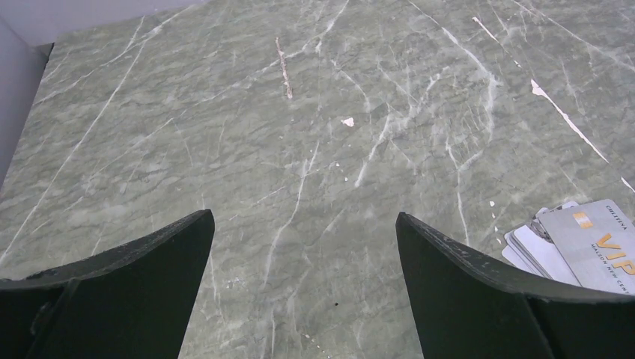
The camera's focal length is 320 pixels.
Please tell me the depth of the surface at x=194, y=324 as seen from the camera. Answer in inches.
8.4
In this picture, how far from the camera is the surface at x=449, y=194? Answer in inches.
9.8
Work out how far the surface at x=264, y=342 is from the camera's viewpoint. Answer in inches.
8.1
